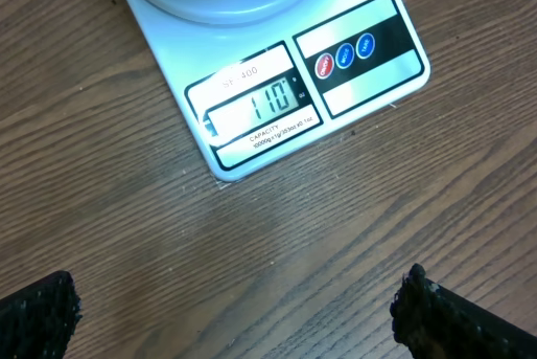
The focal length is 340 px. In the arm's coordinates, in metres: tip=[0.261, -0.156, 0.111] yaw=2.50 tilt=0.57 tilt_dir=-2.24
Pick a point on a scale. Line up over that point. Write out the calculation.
Scale: pixel (287, 57)
Going straight down, the gripper lands at: (239, 246)
Offset right in the image: about 0.028 m
Offset up in the image: about 0.115 m
Image right, in the arm's axes = (cos(yaw), sin(yaw)) = (cos(2.50), sin(2.50)) = (-0.801, 0.598)
Image up, in the arm's axes = (-sin(yaw), cos(yaw)) = (-0.598, -0.801)
Move = offset right * image right + offset up * image up = 0.028 * (-0.801, 0.598) + 0.115 * (-0.598, -0.801) = (-0.091, -0.075) m
Target = tip + move = (0.261, -0.156) + (-0.091, -0.075) = (0.170, -0.231) m
Length of the move = sqrt((-0.091)^2 + (-0.075)^2) = 0.118 m
Lined up before moving (within 0.02 m)? 0.118 >= 0.02, so no
